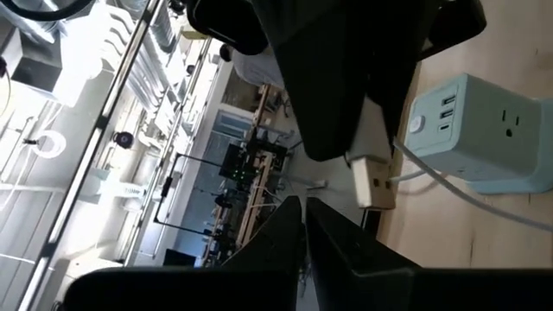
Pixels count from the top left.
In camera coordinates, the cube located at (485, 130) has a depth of 0.21 m.
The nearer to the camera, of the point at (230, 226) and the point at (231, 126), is the point at (230, 226).
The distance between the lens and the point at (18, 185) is 2.90 m.
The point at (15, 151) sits 2.79 m from the camera.
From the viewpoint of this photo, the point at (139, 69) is 3.69 m away.
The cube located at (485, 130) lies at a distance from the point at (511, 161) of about 0.03 m.
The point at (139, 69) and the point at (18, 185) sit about 1.88 m from each other.
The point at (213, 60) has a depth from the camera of 4.87 m.
